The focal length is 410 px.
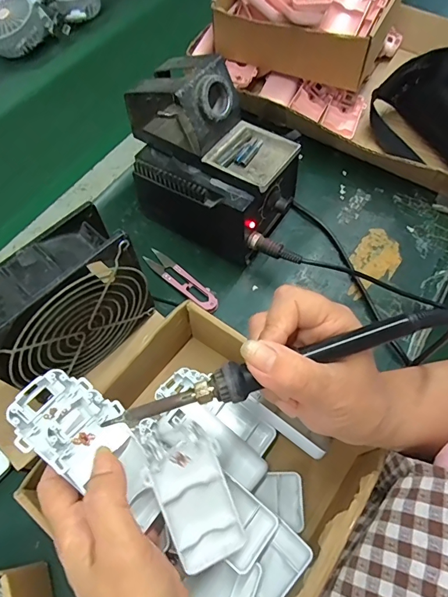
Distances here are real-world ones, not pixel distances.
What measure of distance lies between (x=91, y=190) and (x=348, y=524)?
0.44 metres

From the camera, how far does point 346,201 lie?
506 mm

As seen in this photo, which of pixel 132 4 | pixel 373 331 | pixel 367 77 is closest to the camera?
pixel 373 331

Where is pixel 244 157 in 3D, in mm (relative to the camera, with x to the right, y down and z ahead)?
(20, -135, 394)

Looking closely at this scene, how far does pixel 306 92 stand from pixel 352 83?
7.3 cm

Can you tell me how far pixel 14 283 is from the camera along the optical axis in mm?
248

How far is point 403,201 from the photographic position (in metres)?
0.51

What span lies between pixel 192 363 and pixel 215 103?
24.7 cm

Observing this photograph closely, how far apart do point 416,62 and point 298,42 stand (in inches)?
5.72

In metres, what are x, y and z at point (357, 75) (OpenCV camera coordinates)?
(0.166, -0.277, 0.509)

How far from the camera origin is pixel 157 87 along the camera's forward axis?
0.36m

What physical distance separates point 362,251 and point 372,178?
0.389 feet

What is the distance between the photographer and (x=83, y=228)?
279mm

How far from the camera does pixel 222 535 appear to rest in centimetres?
27.9

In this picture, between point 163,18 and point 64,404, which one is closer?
point 64,404

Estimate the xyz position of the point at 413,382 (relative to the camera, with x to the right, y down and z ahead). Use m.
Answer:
(0.135, 0.060, 0.291)

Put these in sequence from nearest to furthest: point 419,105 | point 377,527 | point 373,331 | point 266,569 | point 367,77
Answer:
point 373,331 → point 377,527 → point 266,569 → point 419,105 → point 367,77

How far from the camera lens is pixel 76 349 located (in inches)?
12.01

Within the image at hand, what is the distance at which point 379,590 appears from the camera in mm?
240

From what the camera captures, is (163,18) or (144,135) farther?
(163,18)

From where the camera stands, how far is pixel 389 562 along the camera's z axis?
244 mm

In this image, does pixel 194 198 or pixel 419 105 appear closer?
pixel 194 198

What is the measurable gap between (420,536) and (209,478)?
13.1cm
